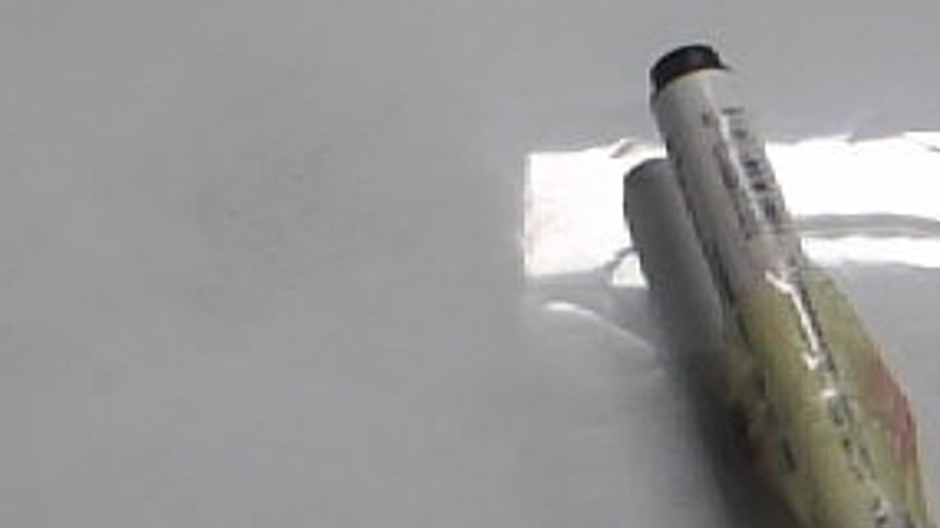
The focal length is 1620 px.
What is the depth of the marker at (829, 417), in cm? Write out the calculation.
Actual size ~ 2.7 cm
Edge pixels: (754, 458), (894, 383)
Apparent size = sqrt((894 - 754)**2 + (458 - 383)**2) = 159 px
Distance = focal length * actual size / apparent size = 1620 * 2.7 / 159 = 27.5 cm
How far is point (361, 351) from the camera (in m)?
0.293
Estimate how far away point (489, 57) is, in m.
0.322
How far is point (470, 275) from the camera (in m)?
0.300
